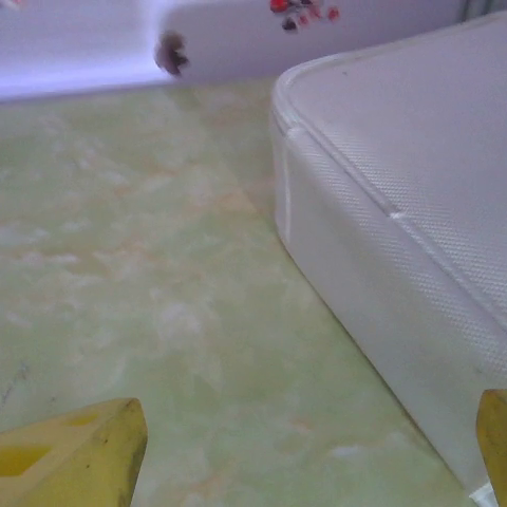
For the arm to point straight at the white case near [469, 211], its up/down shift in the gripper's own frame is 0.025 m up.
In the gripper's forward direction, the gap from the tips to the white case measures 0.069 m.
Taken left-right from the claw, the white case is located 0.057 m to the right.
